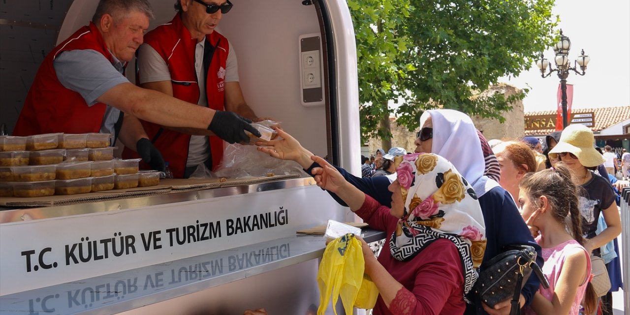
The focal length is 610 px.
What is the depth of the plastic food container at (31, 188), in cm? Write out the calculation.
Edges: (12, 190), (55, 188)
True size ≈ 15.8 cm
Size in pixels = √((55 - 12)² + (190 - 188)²) = 43 px
Distance from the camera = focal length × true size / size in pixels = 610 × 15.8 / 43 = 224.1 cm
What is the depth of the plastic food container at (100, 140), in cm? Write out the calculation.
Edges: (86, 140), (111, 140)
True size ≈ 10.3 cm
Size in pixels = 111 - 86 = 25 px
Distance from the camera = focal length × true size / size in pixels = 610 × 10.3 / 25 = 251.3 cm
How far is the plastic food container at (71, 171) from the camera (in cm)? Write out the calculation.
Edges: (56, 172), (90, 169)
True size ≈ 13.6 cm
Size in pixels = √((90 - 56)² + (172 - 169)²) = 34 px
Distance from the camera = focal length × true size / size in pixels = 610 × 13.6 / 34 = 244.0 cm
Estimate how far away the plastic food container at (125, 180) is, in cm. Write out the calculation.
Edges: (114, 182), (138, 180)
True size ≈ 10.3 cm
Size in pixels = √((138 - 114)² + (182 - 180)²) = 24 px
Distance from the camera = focal length × true size / size in pixels = 610 × 10.3 / 24 = 261.8 cm
